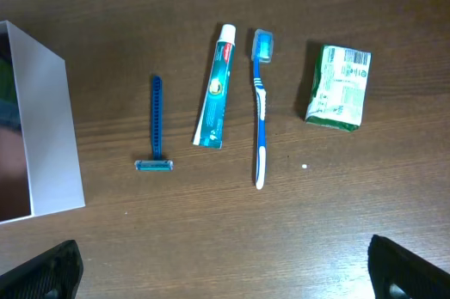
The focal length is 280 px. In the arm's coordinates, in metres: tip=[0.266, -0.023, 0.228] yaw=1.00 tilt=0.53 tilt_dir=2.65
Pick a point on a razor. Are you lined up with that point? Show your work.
Razor: pixel (155, 125)
Where the gripper would land: (225, 203)
Offset right in the picture ≈ -0.085 m
Offset up in the picture ≈ 0.093 m
Picture right, in the arm's axes = (cos(yaw), sin(yaw)) = (cos(1.00), sin(1.00)) = (0.540, 0.841)
Picture up, in the arm's axes = (-sin(yaw), cos(yaw)) = (-0.841, 0.540)
Move = offset right × picture right + offset up × picture up = -0.085 × (0.540, 0.841) + 0.093 × (-0.841, 0.540) = (-0.124, -0.021) m
Target = tip + move = (0.266, -0.023) + (-0.124, -0.021) = (0.142, -0.044) m
Length of the move = √((-0.124)² + (-0.021)²) = 0.126 m
Lined up (within 0.02 m)? 0.126 ≥ 0.02, so no
